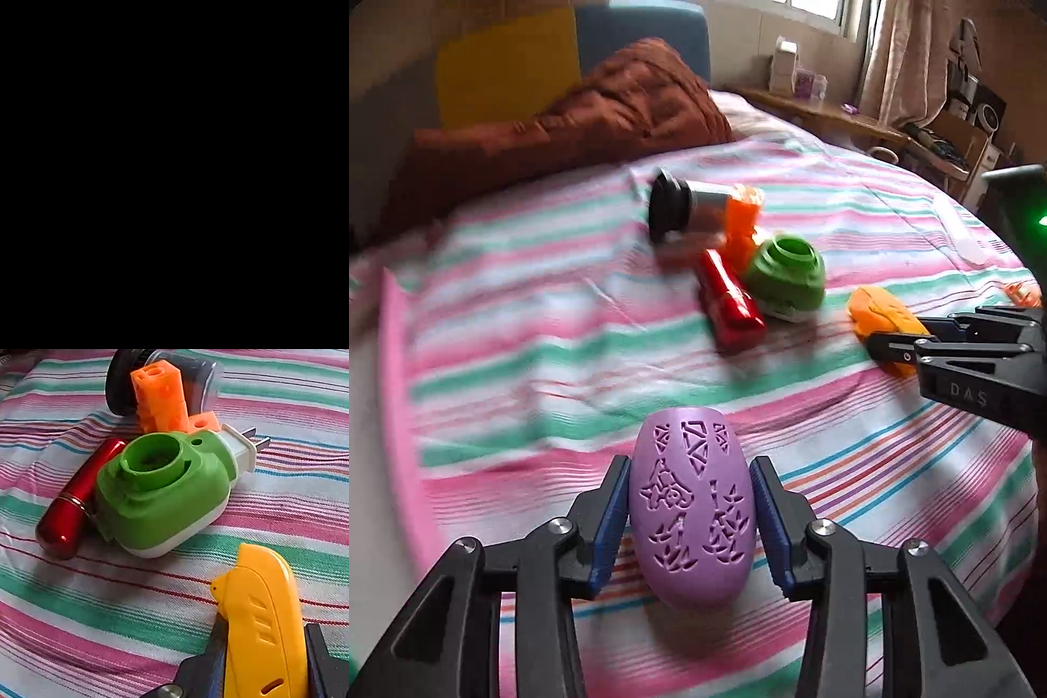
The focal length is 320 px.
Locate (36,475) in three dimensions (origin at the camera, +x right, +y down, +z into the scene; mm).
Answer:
(-97, -33, 203)

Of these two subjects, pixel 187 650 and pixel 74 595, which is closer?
pixel 187 650

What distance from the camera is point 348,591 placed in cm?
11.9

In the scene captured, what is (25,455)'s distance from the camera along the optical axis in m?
0.226

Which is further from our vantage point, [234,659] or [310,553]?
[310,553]

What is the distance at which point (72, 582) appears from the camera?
15.2cm

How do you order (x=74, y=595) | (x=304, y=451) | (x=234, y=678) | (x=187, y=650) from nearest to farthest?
(x=234, y=678) < (x=187, y=650) < (x=74, y=595) < (x=304, y=451)

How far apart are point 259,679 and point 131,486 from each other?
0.088 meters

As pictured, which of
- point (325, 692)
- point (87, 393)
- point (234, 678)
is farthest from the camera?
point (87, 393)

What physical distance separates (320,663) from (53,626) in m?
0.119

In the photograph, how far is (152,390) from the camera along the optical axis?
5.76 inches

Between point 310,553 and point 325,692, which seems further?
point 310,553

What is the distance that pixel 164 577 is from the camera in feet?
0.469

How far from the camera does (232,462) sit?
0.143m

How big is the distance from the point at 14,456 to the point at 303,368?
0.241 metres

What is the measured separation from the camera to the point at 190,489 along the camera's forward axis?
0.430 feet

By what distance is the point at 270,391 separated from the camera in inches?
8.46

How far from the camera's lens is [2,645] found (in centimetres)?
13.9

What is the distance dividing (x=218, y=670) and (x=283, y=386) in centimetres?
20.8

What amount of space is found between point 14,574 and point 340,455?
19.9 centimetres

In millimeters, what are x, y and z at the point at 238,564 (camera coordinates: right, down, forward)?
(23, 15, 113)

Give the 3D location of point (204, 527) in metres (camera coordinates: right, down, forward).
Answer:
(0.014, 0.002, 0.148)

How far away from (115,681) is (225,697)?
49 mm
